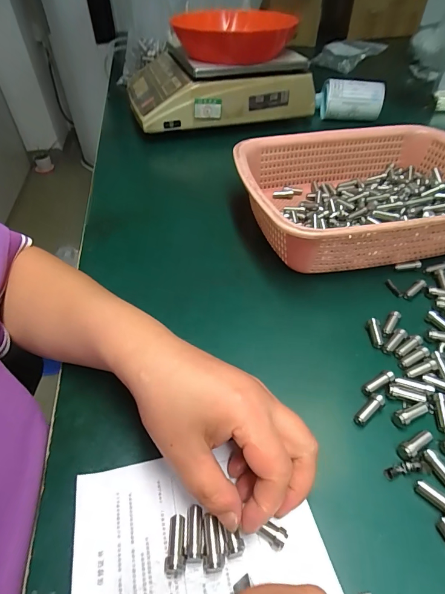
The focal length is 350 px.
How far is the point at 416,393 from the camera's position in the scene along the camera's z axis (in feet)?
0.882

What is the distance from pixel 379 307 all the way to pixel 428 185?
0.201 metres

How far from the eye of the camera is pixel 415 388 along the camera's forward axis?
271 mm

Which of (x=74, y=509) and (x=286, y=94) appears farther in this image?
(x=286, y=94)

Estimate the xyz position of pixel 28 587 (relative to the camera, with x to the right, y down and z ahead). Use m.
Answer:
(-0.105, 0.158, 0.191)

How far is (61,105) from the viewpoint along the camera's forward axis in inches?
84.87

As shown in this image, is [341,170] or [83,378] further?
[341,170]

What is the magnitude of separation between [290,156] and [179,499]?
41.4 centimetres

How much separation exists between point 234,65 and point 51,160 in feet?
6.433

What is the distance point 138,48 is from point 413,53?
78.3 cm

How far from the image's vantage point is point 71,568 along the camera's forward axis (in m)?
0.195

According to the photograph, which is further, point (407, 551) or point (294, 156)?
point (294, 156)

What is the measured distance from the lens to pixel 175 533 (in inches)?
7.98

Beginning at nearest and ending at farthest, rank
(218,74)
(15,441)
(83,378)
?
(15,441)
(83,378)
(218,74)

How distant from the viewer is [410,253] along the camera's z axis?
1.203 ft

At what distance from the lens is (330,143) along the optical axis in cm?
46.5

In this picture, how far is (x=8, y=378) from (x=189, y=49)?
1.950ft

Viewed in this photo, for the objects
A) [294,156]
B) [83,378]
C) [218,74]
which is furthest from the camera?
[218,74]

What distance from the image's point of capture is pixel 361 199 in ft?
1.452

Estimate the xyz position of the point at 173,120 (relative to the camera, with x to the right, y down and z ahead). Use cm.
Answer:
(-8.4, -30.5, 60.6)

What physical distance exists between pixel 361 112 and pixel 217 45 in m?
0.304

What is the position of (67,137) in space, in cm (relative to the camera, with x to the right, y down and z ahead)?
(-102.9, -106.1, 232.9)

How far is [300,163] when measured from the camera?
47.9 cm
